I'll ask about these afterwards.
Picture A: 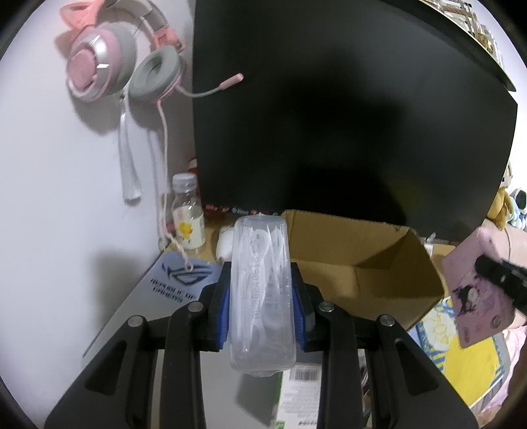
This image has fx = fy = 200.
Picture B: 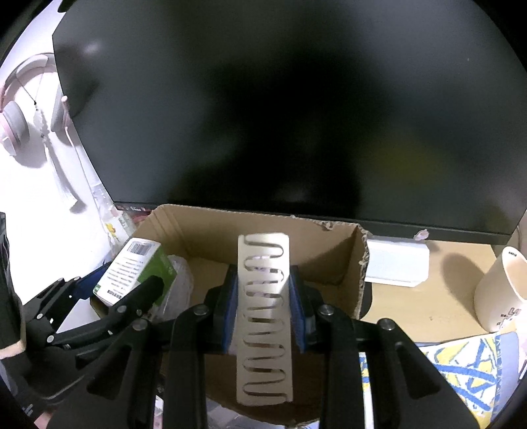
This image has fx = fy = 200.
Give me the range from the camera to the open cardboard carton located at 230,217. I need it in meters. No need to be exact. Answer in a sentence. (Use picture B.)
The open cardboard carton located at 230,217 has a depth from the camera of 0.20 metres.
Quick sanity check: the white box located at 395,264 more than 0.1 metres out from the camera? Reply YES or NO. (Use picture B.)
YES
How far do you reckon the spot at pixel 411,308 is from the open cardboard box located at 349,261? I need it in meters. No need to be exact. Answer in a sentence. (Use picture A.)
The segment joining the spot at pixel 411,308 and the open cardboard box located at 349,261 has a length of 0.17 metres.
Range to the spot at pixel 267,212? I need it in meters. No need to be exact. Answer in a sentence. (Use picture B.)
The spot at pixel 267,212 lies at roughly 0.20 metres from the camera.
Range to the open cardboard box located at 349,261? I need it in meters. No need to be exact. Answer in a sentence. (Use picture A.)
The depth of the open cardboard box located at 349,261 is 0.34 metres.
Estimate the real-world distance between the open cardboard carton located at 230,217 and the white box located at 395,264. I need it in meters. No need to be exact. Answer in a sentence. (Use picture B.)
As the crow flies, the open cardboard carton located at 230,217 to the white box located at 395,264 is 0.19 metres.
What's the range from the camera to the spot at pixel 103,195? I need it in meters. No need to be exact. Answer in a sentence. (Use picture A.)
The camera sees the spot at pixel 103,195 at a depth of 0.24 metres.
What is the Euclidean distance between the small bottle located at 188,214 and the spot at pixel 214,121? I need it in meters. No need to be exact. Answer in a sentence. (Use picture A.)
A string stretched from the small bottle located at 188,214 to the spot at pixel 214,121 would measure 0.16 metres.
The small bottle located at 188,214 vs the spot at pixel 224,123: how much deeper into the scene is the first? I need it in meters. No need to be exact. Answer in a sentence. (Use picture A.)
Relative to the spot at pixel 224,123, the small bottle located at 188,214 is further back by 0.08 metres.
